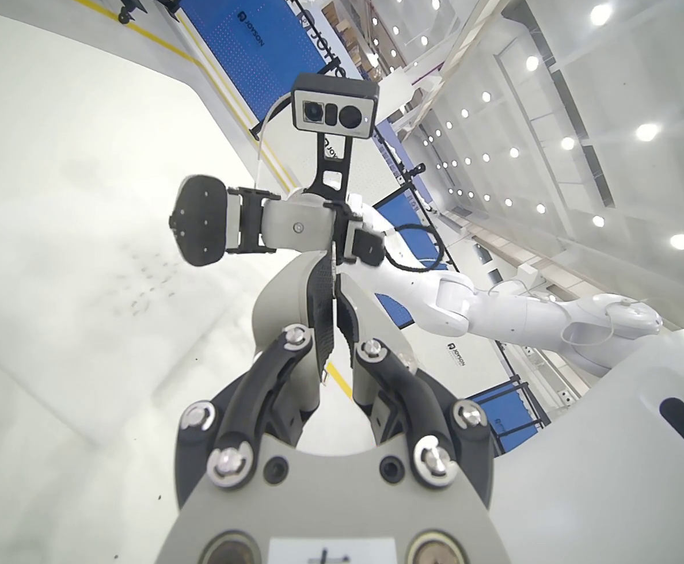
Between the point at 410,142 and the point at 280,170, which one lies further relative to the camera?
the point at 410,142

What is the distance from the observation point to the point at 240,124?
2.780m

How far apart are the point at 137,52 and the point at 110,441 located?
2.555m

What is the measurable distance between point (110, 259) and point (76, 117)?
19.5 cm

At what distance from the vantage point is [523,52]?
4.475 metres

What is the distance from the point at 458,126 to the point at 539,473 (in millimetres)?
8259

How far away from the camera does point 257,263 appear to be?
527mm

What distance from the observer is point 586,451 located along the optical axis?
294mm

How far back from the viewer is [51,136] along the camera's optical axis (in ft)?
0.870

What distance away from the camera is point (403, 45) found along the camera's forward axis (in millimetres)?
6552

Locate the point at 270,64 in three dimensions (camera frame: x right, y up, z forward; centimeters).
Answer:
(-71.8, 219.1, 266.8)

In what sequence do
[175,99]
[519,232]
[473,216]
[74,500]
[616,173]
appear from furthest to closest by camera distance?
[473,216] → [519,232] → [616,173] → [175,99] → [74,500]

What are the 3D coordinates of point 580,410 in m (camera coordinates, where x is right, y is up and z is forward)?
(0.311, -0.167, 0.339)

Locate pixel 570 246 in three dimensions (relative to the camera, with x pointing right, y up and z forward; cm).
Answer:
(506.0, 78.1, 586.5)

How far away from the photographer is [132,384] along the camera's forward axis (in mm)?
241

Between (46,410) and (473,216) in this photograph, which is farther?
(473,216)

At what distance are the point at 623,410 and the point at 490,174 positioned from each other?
318.49 inches

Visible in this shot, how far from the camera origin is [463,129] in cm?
685.1

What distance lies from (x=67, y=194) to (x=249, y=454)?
34.7 centimetres

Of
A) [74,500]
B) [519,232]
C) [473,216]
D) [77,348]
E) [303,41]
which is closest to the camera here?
[74,500]

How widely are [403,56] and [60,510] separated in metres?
8.952

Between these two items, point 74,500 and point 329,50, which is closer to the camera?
point 74,500

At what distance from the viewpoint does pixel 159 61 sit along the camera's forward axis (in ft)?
6.273
